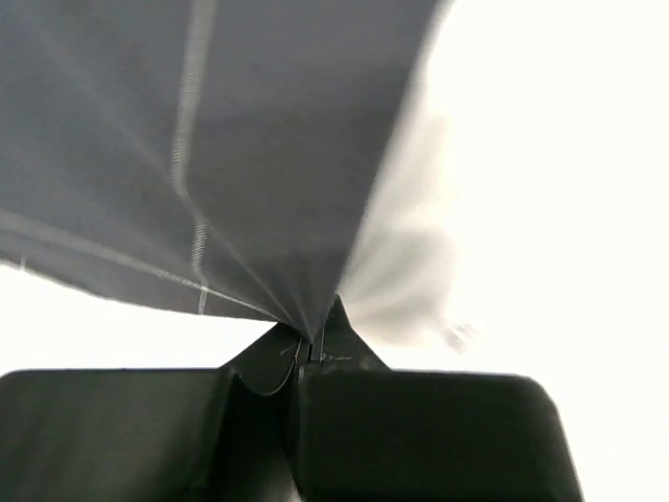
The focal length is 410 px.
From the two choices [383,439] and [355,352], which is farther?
[355,352]

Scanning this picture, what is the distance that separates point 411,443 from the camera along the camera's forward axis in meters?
0.030

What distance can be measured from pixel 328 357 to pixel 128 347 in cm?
27.6

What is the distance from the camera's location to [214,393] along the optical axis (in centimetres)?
3.6

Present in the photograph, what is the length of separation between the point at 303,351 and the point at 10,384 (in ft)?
0.199

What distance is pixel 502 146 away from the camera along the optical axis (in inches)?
8.80

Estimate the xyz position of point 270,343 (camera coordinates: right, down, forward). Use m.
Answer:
(-0.015, 0.020, 0.094)

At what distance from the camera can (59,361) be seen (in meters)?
0.306

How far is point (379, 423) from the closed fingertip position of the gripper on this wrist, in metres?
0.119

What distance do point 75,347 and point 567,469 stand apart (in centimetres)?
35.2

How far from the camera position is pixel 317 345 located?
0.093m

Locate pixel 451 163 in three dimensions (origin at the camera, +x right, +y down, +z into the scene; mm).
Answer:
(63, -50, 223)

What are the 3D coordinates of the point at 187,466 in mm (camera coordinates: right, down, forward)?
(-11, 16, 31)

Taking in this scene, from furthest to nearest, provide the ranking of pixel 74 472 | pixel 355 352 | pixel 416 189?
1. pixel 416 189
2. pixel 355 352
3. pixel 74 472

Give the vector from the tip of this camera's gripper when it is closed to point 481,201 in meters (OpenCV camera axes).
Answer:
(0.089, -0.047, 0.081)

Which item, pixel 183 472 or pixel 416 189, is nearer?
pixel 183 472

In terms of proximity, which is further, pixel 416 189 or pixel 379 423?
pixel 416 189

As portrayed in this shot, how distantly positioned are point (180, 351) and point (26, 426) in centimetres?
30.0

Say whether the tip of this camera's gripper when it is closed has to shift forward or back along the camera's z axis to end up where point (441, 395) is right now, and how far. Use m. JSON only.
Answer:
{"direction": "back", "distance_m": 0.117}

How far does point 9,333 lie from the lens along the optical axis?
0.978 feet

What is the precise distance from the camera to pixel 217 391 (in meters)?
0.037

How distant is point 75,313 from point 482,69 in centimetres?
31.5

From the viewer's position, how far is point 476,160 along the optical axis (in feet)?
0.734

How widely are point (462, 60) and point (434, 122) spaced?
35 mm

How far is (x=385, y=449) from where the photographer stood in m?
0.030

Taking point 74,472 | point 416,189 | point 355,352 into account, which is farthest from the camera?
point 416,189
